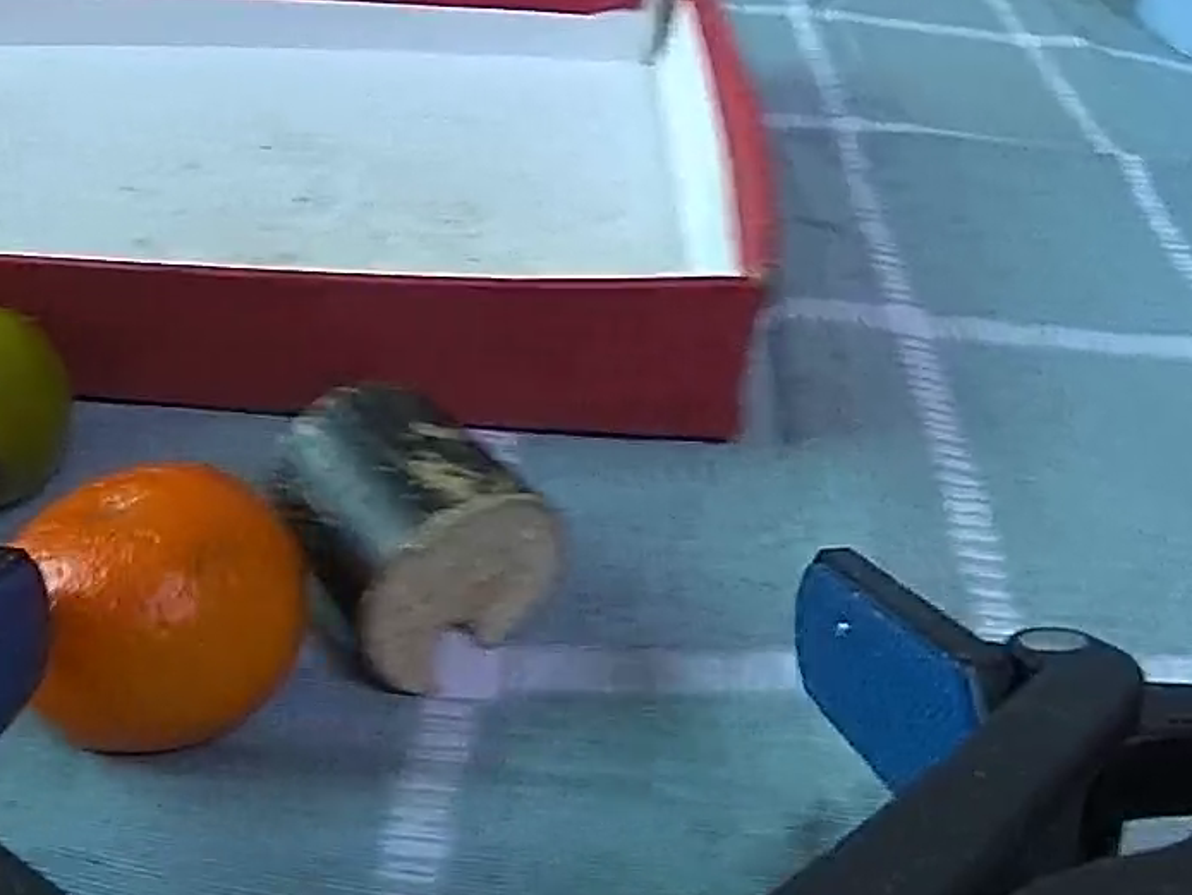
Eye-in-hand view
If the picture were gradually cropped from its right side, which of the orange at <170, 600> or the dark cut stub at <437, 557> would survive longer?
the orange
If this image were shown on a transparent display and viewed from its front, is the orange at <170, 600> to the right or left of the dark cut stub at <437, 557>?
left
